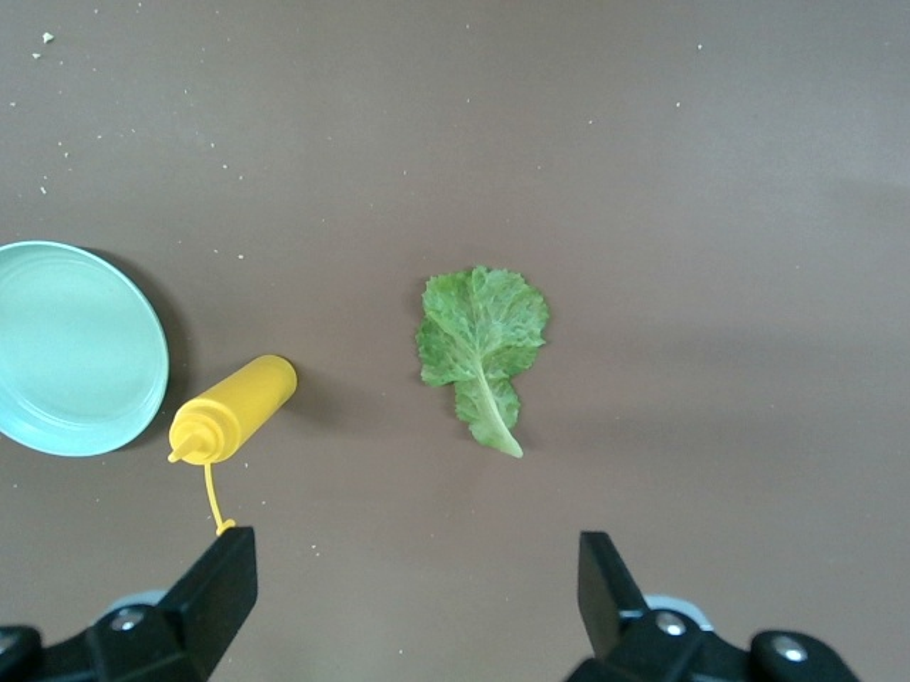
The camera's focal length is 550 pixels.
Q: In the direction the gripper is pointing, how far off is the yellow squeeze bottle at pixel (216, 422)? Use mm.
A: 205
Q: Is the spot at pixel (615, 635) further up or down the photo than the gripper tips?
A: down
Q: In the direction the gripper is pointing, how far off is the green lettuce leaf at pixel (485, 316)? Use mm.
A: 322
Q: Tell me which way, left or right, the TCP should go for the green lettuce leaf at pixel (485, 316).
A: right
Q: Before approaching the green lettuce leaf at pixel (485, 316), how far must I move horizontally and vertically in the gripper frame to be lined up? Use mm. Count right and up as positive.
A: 37, 46
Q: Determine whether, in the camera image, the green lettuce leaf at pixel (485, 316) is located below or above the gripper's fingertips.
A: above
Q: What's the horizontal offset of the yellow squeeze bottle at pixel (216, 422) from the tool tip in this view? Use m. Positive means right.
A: -0.15
